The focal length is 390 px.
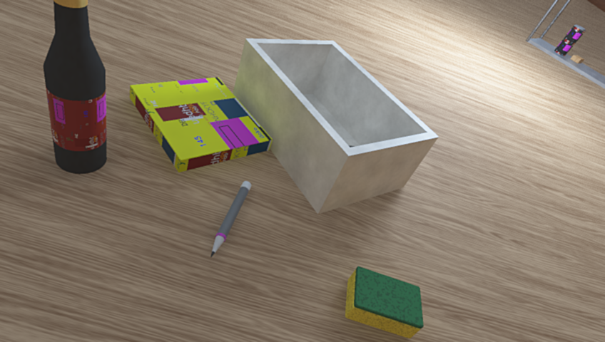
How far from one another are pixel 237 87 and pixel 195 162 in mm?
209

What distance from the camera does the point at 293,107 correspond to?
1.917 feet

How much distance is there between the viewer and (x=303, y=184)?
599 mm

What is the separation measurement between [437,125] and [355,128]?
0.28 metres

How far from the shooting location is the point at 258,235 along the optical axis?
1.704 ft

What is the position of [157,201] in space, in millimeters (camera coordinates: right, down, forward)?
(-190, 41, 506)

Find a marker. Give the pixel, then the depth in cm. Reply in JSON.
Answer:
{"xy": [231, 216], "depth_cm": 51.1}

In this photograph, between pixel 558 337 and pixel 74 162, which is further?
pixel 558 337

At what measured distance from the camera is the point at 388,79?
40.28 inches

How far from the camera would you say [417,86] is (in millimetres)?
1049

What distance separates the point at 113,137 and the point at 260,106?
0.766 feet

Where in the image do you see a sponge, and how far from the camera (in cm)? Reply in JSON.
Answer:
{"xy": [384, 303], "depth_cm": 46.3}

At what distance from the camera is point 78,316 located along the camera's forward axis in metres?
0.38

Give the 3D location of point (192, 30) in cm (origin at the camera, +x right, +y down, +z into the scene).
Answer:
(-24.9, -31.8, 87.6)

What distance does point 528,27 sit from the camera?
2115mm

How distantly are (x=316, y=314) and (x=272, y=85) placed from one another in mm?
352

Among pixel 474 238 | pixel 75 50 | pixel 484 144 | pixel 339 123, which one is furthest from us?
pixel 484 144

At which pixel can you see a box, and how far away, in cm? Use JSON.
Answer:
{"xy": [198, 122], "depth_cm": 61.0}

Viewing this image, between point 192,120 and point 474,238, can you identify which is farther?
point 474,238

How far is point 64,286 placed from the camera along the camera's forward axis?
0.40m
